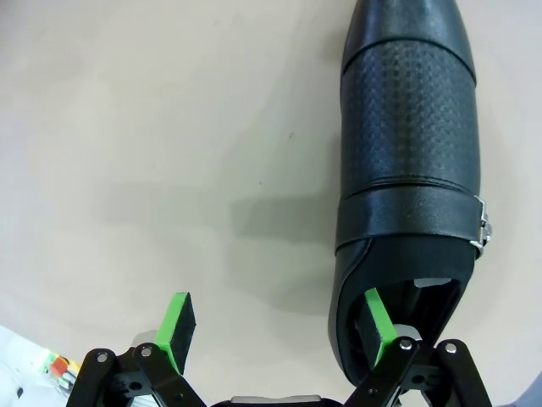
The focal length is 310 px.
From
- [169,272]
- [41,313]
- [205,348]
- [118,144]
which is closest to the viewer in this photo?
[118,144]

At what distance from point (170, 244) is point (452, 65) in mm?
235

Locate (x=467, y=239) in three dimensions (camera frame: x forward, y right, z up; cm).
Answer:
(11.3, 8.4, -1.3)

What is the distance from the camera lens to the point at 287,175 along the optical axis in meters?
0.208

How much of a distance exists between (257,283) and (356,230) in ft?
0.447

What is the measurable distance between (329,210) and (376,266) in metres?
0.097

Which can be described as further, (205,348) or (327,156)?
(205,348)

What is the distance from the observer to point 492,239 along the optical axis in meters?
0.203

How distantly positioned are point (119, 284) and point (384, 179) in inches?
10.30

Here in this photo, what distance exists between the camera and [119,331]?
0.303 m

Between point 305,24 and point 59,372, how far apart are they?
0.736 metres

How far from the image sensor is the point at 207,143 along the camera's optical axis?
207 millimetres

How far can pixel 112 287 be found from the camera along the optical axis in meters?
0.277

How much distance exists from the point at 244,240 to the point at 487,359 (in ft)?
0.992

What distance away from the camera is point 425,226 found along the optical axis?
0.373 ft

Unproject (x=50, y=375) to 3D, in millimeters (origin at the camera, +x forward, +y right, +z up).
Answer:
(537, -544, -407)

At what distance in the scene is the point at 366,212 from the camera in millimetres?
129

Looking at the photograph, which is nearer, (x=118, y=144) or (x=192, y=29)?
(x=192, y=29)

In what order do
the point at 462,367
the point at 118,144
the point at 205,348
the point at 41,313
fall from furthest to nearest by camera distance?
the point at 41,313 > the point at 205,348 > the point at 118,144 > the point at 462,367

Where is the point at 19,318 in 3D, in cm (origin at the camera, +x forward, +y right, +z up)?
(35.4, -40.8, -17.5)

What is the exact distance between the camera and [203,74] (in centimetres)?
18.9

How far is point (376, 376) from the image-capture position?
0.078 meters

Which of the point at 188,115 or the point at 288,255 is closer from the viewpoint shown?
the point at 188,115
